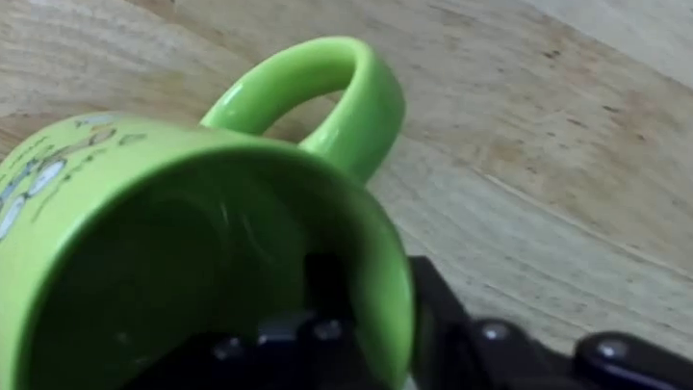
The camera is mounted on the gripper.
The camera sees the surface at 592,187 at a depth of 24.9 cm.
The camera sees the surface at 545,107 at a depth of 23.9 cm.
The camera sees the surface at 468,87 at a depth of 23.4 cm.
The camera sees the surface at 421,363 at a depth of 15.5 cm.
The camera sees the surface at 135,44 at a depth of 21.6 cm.
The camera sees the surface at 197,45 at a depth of 21.9 cm.
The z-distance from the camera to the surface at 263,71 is 21.2 cm.
